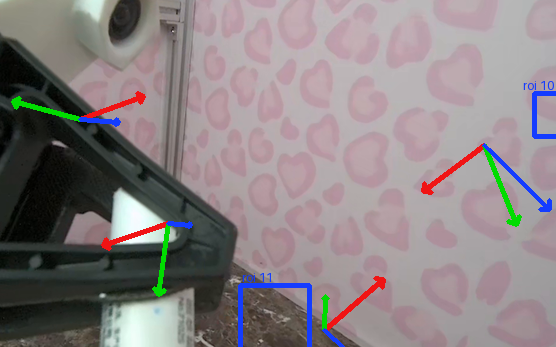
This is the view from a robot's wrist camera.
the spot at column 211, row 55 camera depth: 75.6 cm
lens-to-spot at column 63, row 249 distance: 8.2 cm
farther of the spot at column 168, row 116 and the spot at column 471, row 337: the spot at column 168, row 116
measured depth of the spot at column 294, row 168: 67.7 cm
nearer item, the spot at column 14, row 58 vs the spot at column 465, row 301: the spot at column 14, row 58
